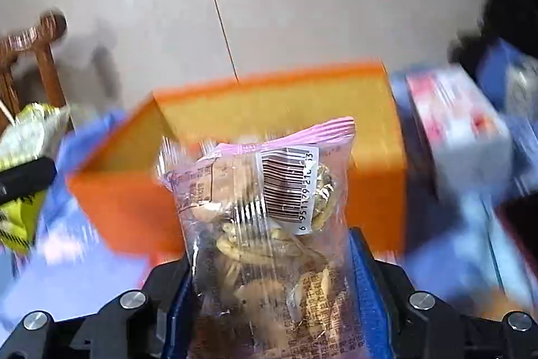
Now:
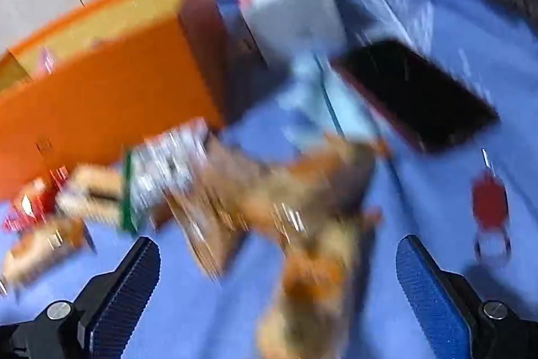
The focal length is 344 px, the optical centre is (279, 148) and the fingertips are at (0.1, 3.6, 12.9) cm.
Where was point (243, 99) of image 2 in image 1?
[416, 231]
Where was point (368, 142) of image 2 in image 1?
[523, 299]
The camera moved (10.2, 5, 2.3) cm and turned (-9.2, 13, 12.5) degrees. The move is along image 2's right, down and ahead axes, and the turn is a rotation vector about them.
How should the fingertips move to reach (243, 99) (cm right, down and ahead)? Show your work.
Same point in image 1: (416, 231)
Lens distortion: too large to triangulate
Depth by eye ≈ 32.2 cm
Right of the camera = (x - centre x) · depth / focal length = (243 - 279) · 32.2 / 344 = -3.4 cm
Down from the camera = (y - centre y) · depth / focal length = (99 - 148) · 32.2 / 344 = -4.6 cm
Offset = (right, down, depth) - fingertips = (-3.4, -4.6, 32.2) - (0.1, 3.6, 12.9) = (-3.5, -8.2, 19.3) cm
Is that point where the fingertips would close? no
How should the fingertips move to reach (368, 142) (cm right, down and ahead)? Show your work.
Same point in image 1: (523, 299)
Lens distortion: too large to triangulate
Depth by eye ≈ 23.6 cm
Right of the camera ≈ 6.3 cm
Down from the camera ≈ -0.4 cm
Offset = (right, down, depth) - fingertips = (6.3, -0.4, 23.6) - (0.1, 3.6, 12.9) = (6.2, -4.0, 10.7) cm
Is that point where the fingertips would close? no
